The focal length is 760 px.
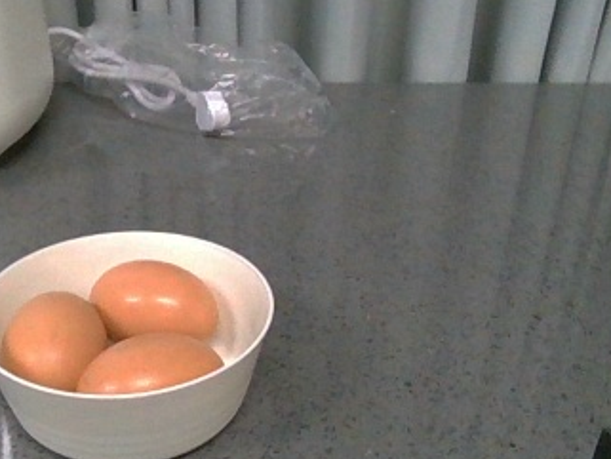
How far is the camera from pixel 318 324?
1.208ft

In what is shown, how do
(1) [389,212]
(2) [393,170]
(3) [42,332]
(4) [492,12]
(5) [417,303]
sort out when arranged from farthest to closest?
(4) [492,12] → (2) [393,170] → (1) [389,212] → (5) [417,303] → (3) [42,332]

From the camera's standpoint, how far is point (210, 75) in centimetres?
59.0

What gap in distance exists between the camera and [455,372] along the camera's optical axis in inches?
13.42

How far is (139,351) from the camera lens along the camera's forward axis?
26.7 cm

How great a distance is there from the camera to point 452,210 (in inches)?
19.45

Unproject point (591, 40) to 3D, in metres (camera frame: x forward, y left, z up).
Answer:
(0.757, -0.263, 0.175)

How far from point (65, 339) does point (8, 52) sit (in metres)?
0.276

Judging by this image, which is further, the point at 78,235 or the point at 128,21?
the point at 128,21

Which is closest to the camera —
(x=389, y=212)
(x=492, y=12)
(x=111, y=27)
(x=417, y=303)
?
(x=417, y=303)

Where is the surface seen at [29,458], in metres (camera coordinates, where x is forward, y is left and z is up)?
(0.274, 0.105, -0.087)

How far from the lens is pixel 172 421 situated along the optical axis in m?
0.257

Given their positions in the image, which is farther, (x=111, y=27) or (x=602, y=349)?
(x=111, y=27)

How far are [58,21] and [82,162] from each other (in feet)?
0.697

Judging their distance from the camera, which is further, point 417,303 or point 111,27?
point 111,27

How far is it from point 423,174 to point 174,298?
0.279 meters

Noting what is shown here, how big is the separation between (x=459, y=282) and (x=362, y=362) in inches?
3.68

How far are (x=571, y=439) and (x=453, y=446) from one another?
48 mm

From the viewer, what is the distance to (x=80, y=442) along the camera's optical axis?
25.9 cm

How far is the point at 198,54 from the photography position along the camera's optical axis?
23.37 inches

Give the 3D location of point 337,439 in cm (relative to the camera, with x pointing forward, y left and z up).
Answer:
(29.7, -1.2, -8.2)

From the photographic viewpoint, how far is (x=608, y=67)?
77.3 cm

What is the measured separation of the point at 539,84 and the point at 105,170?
431mm
